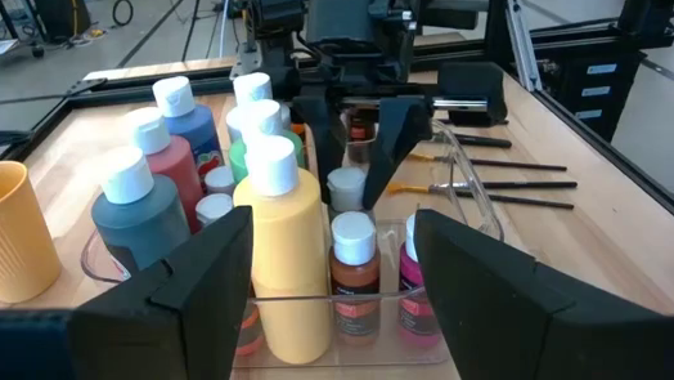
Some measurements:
(1) Which side of the blue bottle seen at x=188, y=116, left or right in the camera view, faces away from the small brown bottle seen at x=354, y=251?
Solution: left
(2) Which direction should a lid resting on the blue bottle seen at x=188, y=116 be shifted in the image to cover the small brown bottle seen at x=354, y=251 instead, left or right?
Solution: right
(3) Would a line sliding down from the top of the photo reach the blue bottle seen at x=188, y=116 before the small brown bottle seen at x=354, y=251?
Solution: yes
(4) After turning the picture upside down, would the blue bottle seen at x=188, y=116 end up nearer the top edge than the small brown bottle seen at x=354, y=251?
Solution: no
